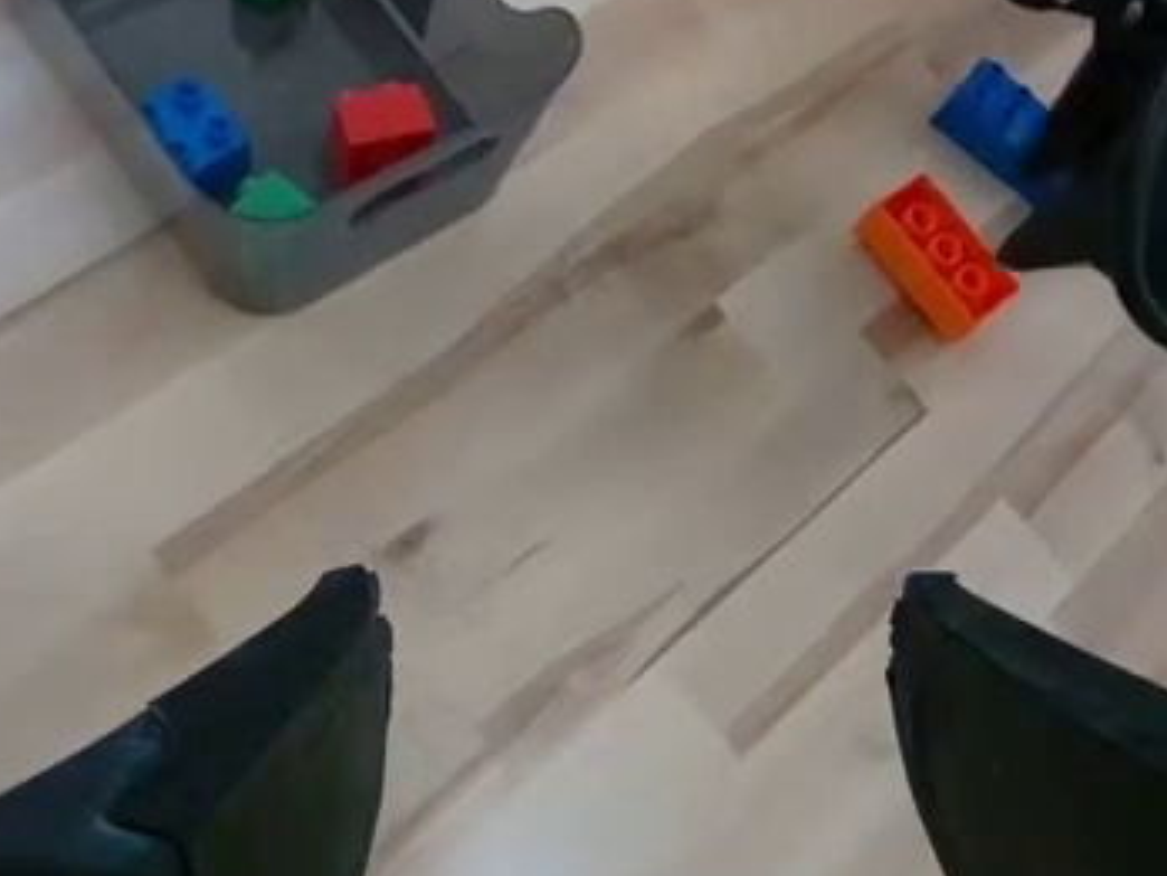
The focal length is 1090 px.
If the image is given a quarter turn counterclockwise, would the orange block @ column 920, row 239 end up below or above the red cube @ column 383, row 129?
Above
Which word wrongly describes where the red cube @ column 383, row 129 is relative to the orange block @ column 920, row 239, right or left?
Right
